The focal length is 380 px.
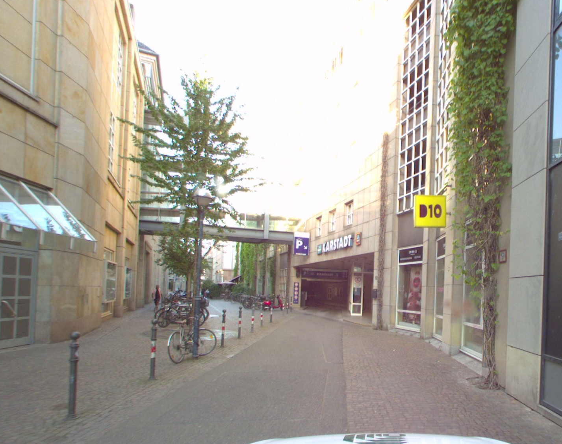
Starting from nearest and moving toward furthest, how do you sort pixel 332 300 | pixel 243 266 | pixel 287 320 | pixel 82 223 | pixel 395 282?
pixel 82 223, pixel 395 282, pixel 287 320, pixel 332 300, pixel 243 266

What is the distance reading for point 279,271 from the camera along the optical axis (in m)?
34.9

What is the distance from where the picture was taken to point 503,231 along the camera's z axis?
5.47 m

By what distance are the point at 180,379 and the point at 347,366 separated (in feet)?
10.1

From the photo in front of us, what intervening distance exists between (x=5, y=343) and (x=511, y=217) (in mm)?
11214

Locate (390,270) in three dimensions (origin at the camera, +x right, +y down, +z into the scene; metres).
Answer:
(4.42, 1.85, 14.57)

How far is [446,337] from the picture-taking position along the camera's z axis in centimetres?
849

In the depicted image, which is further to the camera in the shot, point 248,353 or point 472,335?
point 248,353

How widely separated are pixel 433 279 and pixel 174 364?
785 cm

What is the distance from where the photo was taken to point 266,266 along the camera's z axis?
3958cm

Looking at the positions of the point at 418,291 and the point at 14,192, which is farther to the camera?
the point at 418,291

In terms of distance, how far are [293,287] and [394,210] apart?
15.8 m

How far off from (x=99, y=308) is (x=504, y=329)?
14.0 meters

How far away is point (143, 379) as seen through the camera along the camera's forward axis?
701cm

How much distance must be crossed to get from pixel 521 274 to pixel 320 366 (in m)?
4.35

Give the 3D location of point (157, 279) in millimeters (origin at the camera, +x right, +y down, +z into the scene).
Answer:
(-13181, 6621, 46893)

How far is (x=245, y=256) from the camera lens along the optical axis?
1981 inches

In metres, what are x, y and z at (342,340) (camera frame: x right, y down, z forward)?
(1.89, 3.55, 11.21)

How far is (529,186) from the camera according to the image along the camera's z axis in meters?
4.75

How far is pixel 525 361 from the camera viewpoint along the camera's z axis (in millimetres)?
4336

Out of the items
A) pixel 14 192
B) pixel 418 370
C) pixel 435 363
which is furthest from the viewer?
pixel 14 192

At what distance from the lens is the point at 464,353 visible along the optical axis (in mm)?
7858

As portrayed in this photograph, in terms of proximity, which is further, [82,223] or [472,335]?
[82,223]
